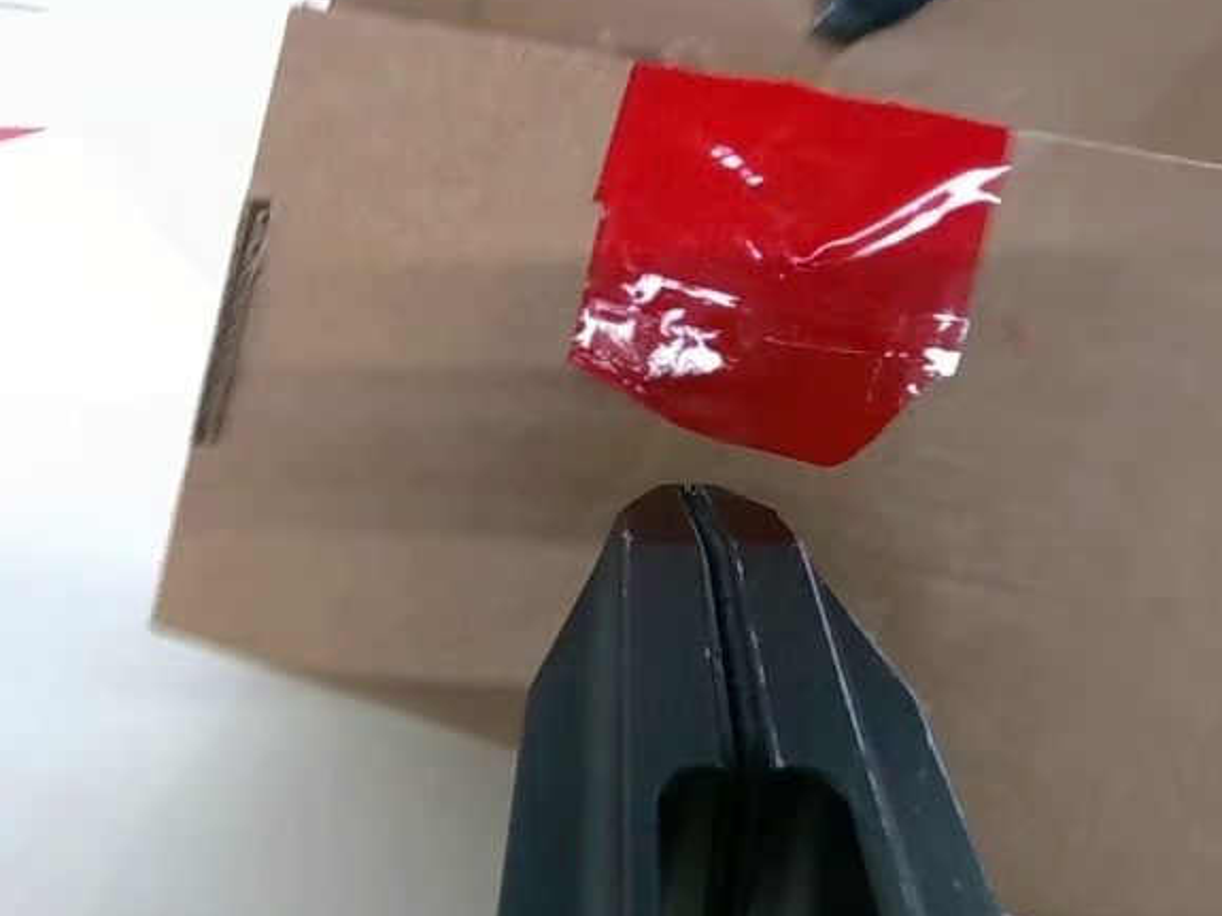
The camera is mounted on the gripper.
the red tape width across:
0.04 m
